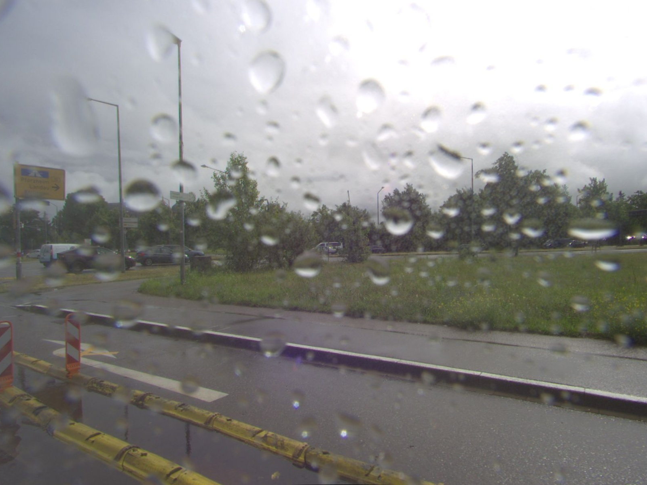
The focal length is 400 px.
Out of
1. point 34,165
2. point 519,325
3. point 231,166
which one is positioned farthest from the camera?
point 231,166

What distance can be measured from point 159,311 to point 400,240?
2516 inches

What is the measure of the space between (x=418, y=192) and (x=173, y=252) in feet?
132

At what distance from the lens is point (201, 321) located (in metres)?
7.84

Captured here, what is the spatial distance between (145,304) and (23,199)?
7685 millimetres

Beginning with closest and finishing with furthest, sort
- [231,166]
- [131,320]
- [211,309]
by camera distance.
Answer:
[131,320], [211,309], [231,166]

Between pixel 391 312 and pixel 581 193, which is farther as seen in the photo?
pixel 581 193

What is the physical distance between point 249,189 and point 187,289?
386 inches

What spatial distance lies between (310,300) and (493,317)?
14.0ft

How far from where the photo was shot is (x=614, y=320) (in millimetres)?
5506

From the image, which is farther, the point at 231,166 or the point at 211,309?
the point at 231,166

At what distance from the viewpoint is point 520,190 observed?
1488 inches

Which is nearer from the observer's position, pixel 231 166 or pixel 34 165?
pixel 34 165

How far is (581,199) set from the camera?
7306cm

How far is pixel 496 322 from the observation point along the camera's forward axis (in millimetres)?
6437

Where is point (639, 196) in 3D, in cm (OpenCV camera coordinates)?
(6218, -871, 7587)

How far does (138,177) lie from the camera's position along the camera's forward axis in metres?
49.2

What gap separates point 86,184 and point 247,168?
7.81 meters

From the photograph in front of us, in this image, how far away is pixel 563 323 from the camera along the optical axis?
20.0ft

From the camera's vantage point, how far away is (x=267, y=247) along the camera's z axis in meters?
21.8

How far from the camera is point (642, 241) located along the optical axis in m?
75.8

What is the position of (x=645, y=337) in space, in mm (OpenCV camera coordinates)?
(4350, 1231, 5161)

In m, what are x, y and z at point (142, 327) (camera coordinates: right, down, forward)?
(-3.59, 1.63, 8.04)
